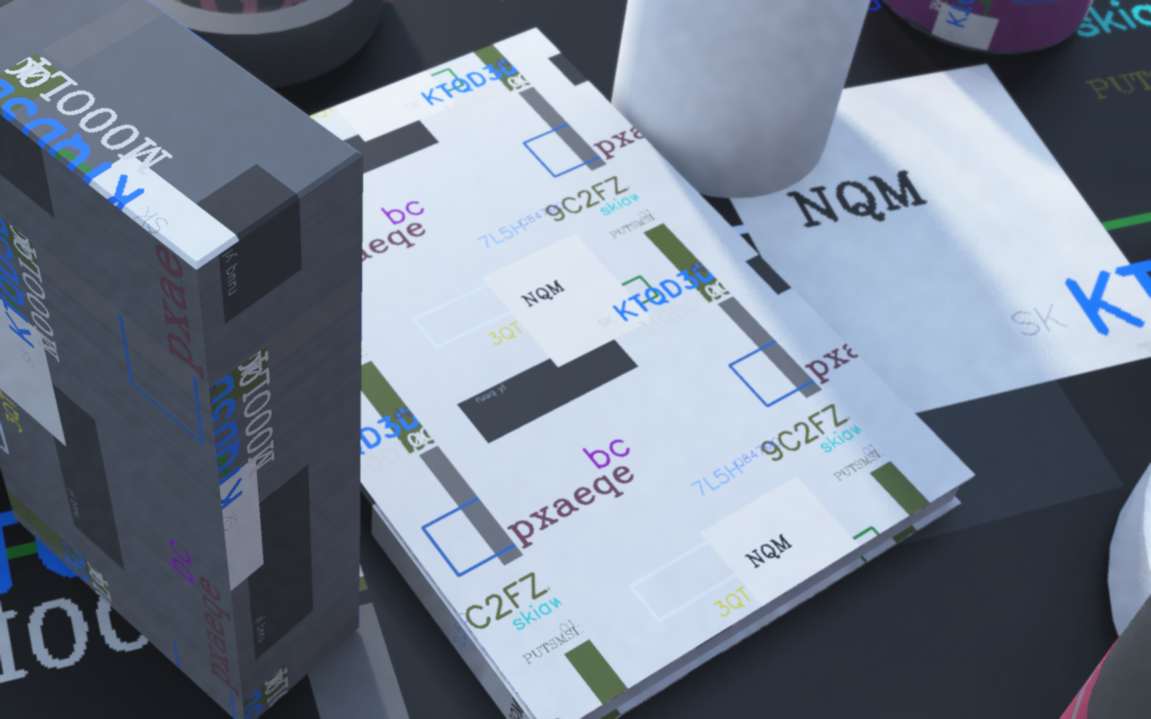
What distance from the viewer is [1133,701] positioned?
25.6 cm

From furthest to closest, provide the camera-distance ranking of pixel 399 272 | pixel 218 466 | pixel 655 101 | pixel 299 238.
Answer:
pixel 655 101, pixel 399 272, pixel 218 466, pixel 299 238

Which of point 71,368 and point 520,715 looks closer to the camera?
point 71,368

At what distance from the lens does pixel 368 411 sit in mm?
465

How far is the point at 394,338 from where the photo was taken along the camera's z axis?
18.96 inches

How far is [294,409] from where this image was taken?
341 mm

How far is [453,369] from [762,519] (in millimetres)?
97

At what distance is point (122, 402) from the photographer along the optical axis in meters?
0.34

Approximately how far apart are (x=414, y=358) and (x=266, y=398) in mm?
150

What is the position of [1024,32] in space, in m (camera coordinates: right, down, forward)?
(0.160, -0.117, 0.600)

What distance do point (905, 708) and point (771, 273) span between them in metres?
0.14

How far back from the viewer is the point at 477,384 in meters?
0.47

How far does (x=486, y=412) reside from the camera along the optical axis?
0.47 m

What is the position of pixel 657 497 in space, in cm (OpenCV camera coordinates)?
(2.2, 3.7, 45.7)

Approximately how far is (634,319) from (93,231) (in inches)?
8.61

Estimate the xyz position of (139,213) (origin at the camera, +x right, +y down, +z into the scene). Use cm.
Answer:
(-7.5, -2.5, 28.9)

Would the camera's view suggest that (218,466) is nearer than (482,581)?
Yes

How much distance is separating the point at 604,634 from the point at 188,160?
0.18m

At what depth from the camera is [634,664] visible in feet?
1.39

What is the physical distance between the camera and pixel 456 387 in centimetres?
47.3

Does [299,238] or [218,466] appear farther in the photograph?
[218,466]

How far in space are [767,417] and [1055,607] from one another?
95 millimetres

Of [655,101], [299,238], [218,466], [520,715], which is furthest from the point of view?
[655,101]
